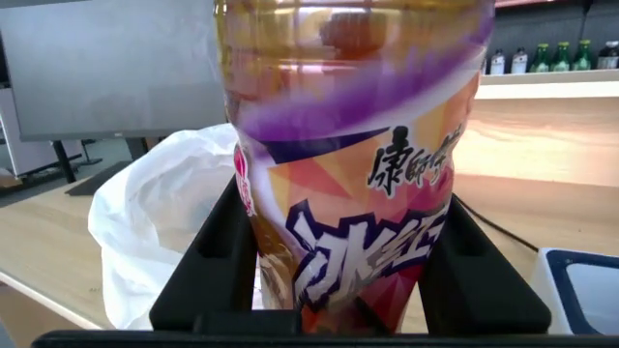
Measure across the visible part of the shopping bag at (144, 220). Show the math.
Real size ≈ 21.5 cm
Edges: (103, 298), (192, 131)
Size in the image = √((192 - 103)² + (298 - 131)²) = 189 px
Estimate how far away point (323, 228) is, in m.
0.073
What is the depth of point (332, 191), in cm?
6.8
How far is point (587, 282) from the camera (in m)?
0.240
